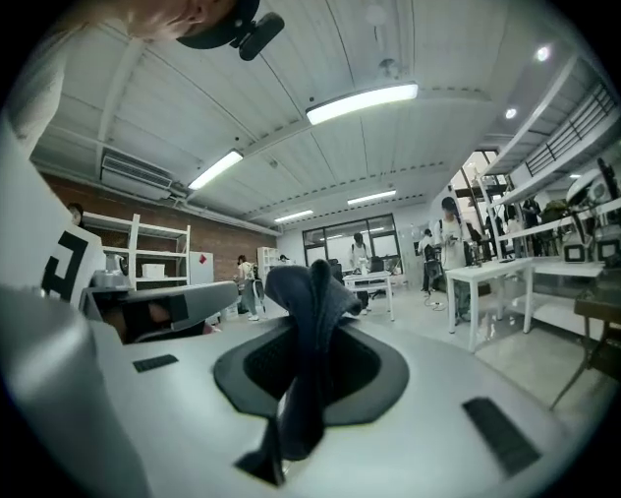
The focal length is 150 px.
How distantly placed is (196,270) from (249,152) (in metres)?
2.349

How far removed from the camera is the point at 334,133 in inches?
71.85

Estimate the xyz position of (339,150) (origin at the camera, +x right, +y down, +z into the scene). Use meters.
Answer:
(0.482, -1.664, 2.196)

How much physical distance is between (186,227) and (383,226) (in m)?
5.548

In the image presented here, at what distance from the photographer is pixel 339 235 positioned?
499.7 cm

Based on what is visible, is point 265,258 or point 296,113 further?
point 265,258

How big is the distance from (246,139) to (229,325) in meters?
3.328

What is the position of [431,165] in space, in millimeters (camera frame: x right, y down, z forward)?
(2730, -1872, 2504)

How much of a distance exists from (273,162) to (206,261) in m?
2.346

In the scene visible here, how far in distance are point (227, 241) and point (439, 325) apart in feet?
16.429

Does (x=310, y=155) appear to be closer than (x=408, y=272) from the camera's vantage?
Yes

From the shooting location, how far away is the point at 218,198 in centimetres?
320.7

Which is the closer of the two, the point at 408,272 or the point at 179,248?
the point at 179,248

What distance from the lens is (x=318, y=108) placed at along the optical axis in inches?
44.00

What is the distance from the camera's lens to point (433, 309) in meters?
2.074

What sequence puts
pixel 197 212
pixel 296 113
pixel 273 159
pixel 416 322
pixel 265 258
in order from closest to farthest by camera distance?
pixel 296 113 < pixel 416 322 < pixel 273 159 < pixel 197 212 < pixel 265 258

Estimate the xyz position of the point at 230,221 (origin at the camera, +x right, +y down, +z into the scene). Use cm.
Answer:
(-225.4, -75.5, 386.1)

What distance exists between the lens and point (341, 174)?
2.927 m

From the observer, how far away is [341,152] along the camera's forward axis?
88.45 inches

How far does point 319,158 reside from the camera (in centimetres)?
240.1

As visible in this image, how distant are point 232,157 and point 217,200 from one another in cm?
210.1

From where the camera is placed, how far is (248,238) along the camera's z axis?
4.711 meters

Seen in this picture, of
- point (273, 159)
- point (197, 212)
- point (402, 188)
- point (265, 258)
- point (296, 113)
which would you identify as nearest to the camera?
point (296, 113)
